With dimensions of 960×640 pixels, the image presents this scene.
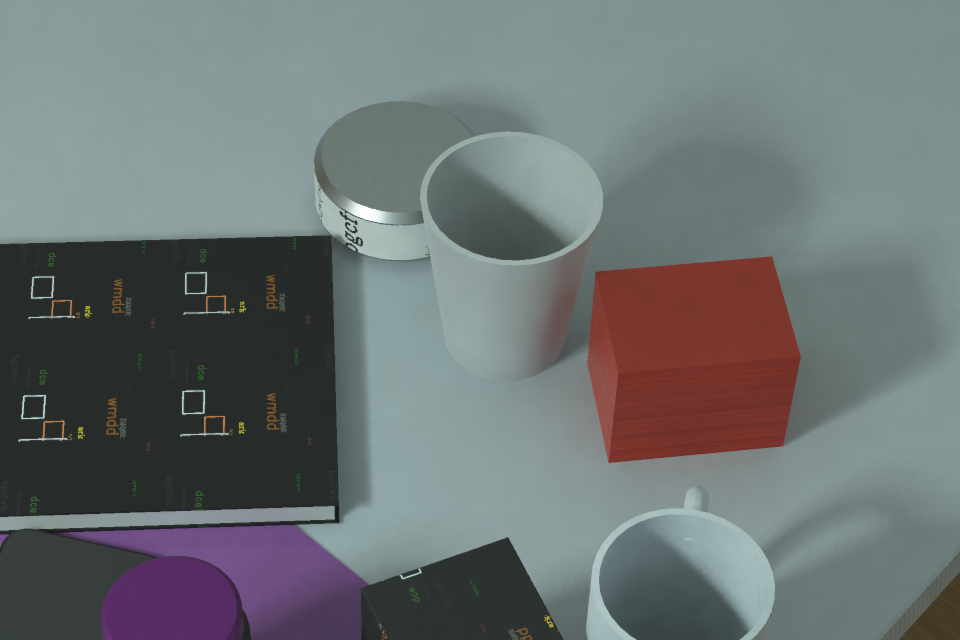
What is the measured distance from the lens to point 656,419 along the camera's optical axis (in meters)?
1.12

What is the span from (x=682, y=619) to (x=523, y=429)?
0.14 m

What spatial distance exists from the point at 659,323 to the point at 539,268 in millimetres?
62

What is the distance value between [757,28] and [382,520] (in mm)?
385

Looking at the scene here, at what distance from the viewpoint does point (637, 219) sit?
1.24 m

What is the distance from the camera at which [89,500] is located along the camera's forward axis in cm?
109.7

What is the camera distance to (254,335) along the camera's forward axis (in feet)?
3.81

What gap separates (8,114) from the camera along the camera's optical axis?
1275mm

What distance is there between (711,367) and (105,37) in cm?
41.4

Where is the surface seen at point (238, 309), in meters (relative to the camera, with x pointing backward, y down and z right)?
(-1.172, -0.005, -0.116)

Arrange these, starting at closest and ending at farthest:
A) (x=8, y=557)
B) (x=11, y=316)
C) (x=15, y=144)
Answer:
1. (x=8, y=557)
2. (x=11, y=316)
3. (x=15, y=144)

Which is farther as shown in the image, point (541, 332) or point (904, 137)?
point (904, 137)

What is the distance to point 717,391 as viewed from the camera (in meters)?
1.11

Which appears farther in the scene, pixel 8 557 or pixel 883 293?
pixel 883 293

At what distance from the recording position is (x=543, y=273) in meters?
1.10

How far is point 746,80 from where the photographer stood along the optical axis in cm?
130.6

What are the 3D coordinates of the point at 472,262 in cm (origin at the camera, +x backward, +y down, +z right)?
(-109.1, -2.6, -0.3)
